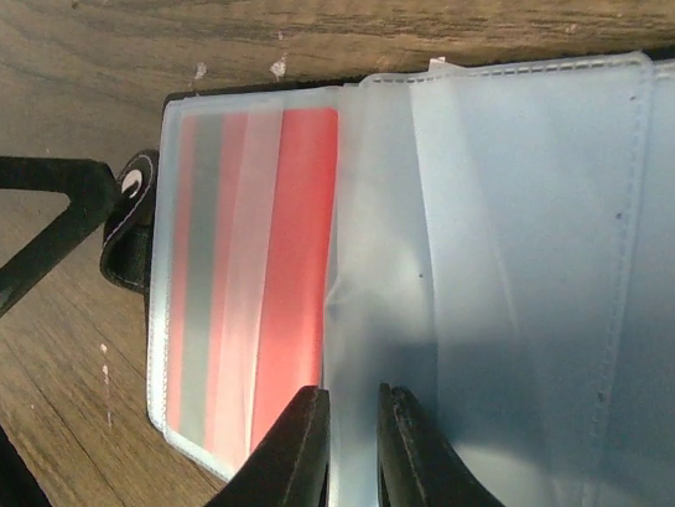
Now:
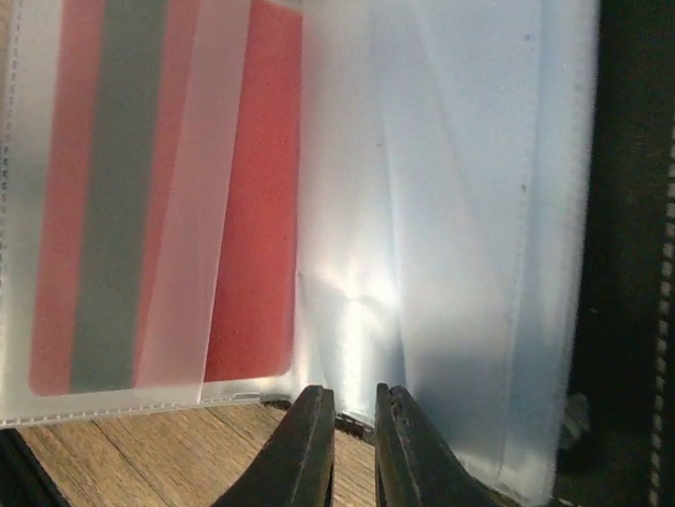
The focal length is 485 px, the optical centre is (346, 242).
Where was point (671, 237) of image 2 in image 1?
out of view
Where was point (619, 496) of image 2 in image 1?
out of view
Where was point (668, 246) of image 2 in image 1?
out of view
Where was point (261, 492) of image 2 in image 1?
on the gripper
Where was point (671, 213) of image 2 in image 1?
out of view
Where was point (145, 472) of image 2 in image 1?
out of view
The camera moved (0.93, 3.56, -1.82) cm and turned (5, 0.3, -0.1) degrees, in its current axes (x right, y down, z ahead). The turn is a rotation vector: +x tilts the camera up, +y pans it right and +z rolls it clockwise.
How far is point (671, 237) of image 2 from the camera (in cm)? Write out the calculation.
Match in image 1: out of view, so can't triangulate
Depth ≈ 7.5 cm
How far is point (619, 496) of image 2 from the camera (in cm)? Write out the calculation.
Match in image 1: out of view, so can't triangulate
Depth ≈ 7.6 cm
